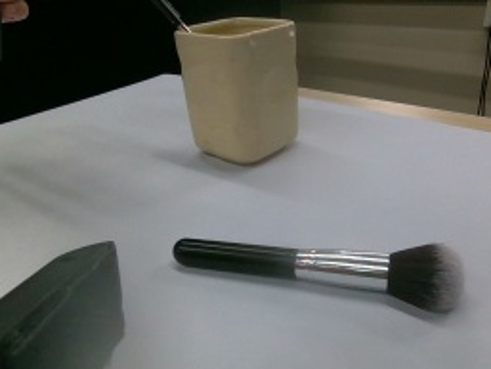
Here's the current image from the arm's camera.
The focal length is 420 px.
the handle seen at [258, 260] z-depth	9 inches
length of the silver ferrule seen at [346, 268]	2 inches
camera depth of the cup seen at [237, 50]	12 inches
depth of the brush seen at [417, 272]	8 inches
